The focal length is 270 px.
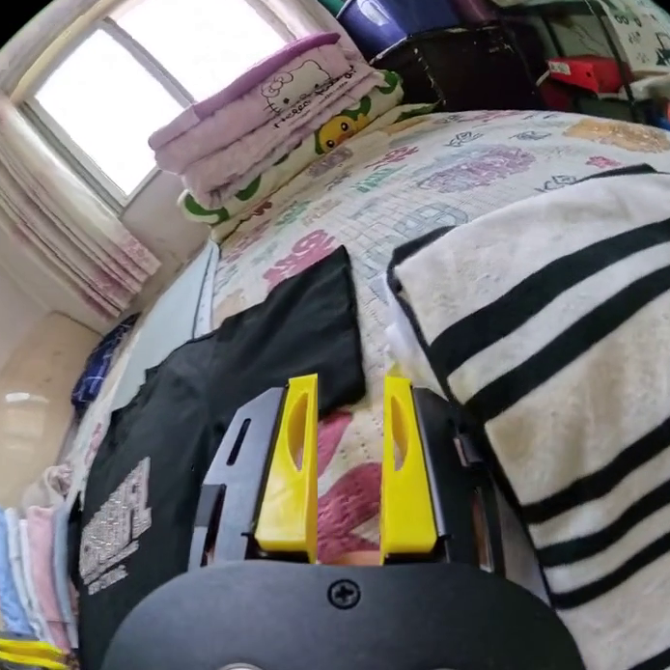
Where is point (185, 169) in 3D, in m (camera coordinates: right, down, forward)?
(-0.672, -0.783, 1.046)

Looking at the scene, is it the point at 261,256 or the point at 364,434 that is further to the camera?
the point at 261,256

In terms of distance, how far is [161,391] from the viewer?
0.468 metres

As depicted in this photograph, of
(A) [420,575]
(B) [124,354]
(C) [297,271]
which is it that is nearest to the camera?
(A) [420,575]

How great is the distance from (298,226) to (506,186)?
47.6 centimetres

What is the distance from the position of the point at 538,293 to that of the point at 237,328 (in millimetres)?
458

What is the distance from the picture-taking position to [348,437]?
219 millimetres

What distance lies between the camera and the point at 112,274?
5.465 ft

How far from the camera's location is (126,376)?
86.8 centimetres

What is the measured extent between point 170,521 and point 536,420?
374 millimetres

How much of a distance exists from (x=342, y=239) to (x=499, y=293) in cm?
40.3

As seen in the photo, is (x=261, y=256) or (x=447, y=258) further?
(x=261, y=256)

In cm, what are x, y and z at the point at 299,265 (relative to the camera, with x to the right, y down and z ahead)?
(-6.6, -13.3, 51.1)

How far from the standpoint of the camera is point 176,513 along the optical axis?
248 mm

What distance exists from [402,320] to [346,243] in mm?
310

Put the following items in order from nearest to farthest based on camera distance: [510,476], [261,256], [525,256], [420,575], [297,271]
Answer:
[420,575], [510,476], [525,256], [297,271], [261,256]

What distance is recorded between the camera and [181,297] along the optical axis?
3.272 feet

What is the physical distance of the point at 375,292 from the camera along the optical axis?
0.329 m

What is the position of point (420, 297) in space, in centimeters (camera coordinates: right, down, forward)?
(4.2, -1.9, 13.3)

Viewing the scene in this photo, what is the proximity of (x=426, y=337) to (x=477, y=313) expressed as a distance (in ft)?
0.087

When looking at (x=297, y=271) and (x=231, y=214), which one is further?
(x=231, y=214)

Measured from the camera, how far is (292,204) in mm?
935

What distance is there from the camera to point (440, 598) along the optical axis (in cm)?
3.3
